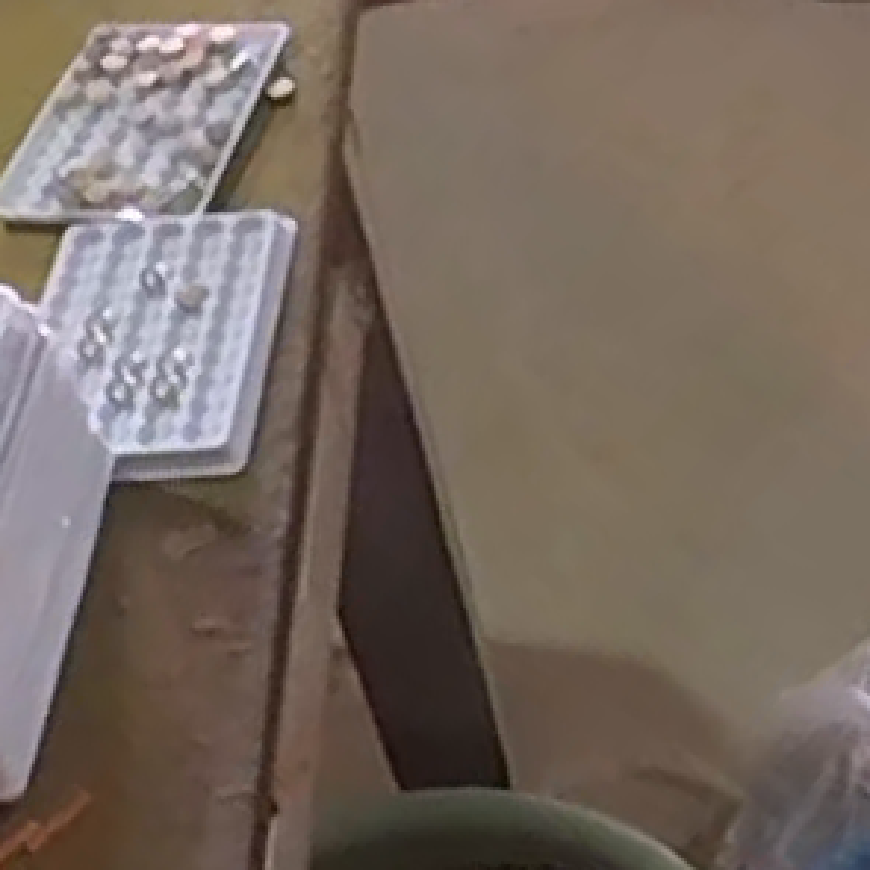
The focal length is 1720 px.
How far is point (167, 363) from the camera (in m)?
0.61
